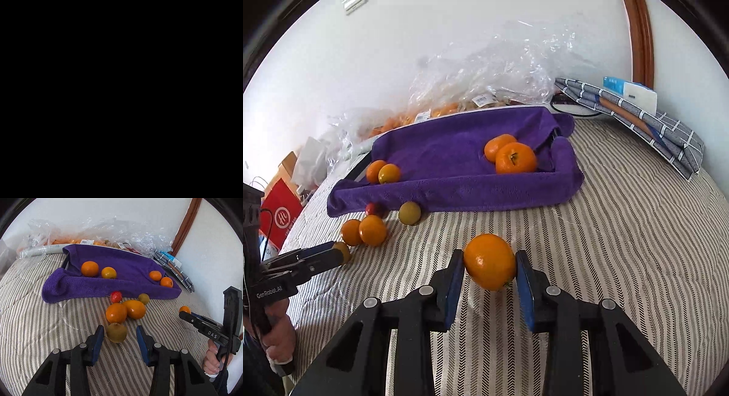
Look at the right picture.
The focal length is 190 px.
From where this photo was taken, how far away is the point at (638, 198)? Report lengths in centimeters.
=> The point at (638, 198) sits about 15.6 centimeters away.
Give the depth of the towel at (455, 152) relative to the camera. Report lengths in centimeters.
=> It's about 27.3 centimeters away.
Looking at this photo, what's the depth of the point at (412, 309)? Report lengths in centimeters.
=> 6.3 centimeters, roughly.
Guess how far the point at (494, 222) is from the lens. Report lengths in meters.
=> 0.172 meters.
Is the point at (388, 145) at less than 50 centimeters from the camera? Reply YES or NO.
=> YES
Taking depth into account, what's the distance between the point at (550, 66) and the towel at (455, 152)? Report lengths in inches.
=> I get 9.6 inches.
